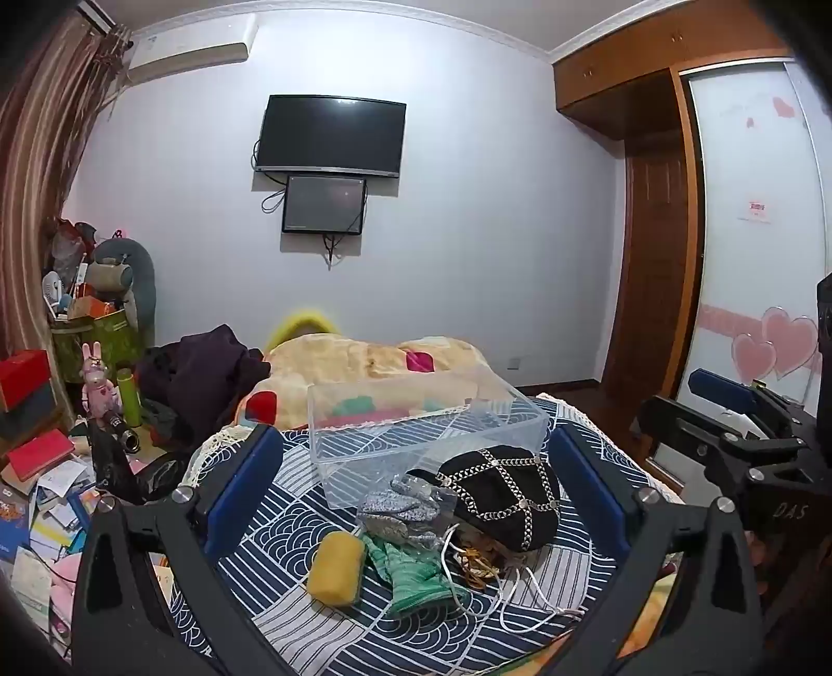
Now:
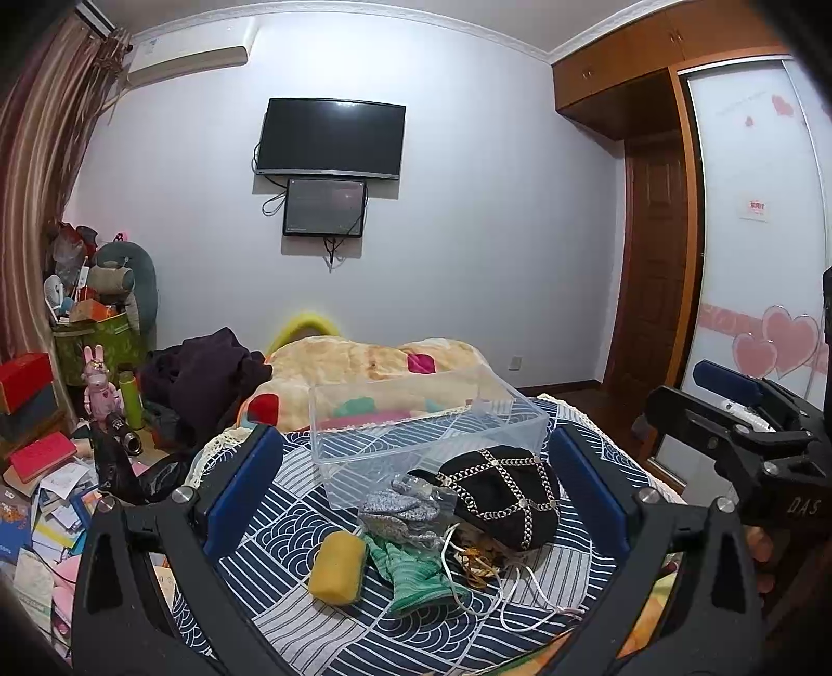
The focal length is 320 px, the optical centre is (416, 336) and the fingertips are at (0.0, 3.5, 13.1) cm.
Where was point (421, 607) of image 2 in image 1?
[421, 608]
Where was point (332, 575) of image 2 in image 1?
[330, 575]
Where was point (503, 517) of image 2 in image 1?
[503, 517]
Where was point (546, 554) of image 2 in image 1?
[546, 554]
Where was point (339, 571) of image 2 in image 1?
[338, 572]
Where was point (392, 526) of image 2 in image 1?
[391, 526]
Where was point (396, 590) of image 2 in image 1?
[395, 592]
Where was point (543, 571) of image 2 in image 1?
[543, 572]
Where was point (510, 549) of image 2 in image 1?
[510, 550]
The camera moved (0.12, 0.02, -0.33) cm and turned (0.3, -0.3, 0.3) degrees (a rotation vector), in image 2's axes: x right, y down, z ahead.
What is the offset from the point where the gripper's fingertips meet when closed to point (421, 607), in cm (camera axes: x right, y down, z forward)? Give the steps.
In image 1: (421, 608)
Lens distortion: too large to triangulate
Estimated depth ≈ 16.9 cm
Right of the camera ≈ 0.4 cm
Down from the camera ≈ 19.5 cm
Offset = (right, down, depth) - fingertips = (0.4, 19.5, 16.9) - (0.0, 3.5, 13.1) = (0.4, 16.0, 3.8) cm
If I closed now, would that point be between the fingertips? no
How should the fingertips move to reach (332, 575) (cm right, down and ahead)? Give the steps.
In image 1: (330, 575)
Lens distortion: too large to triangulate
Estimated depth ≈ 18.0 cm
Right of the camera ≈ -6.2 cm
Down from the camera ≈ 17.5 cm
Offset = (right, down, depth) - fingertips = (-6.2, 17.5, 18.0) - (0.0, 3.5, 13.1) = (-6.2, 14.0, 4.9) cm
If I closed now, would that point be between the fingertips? no
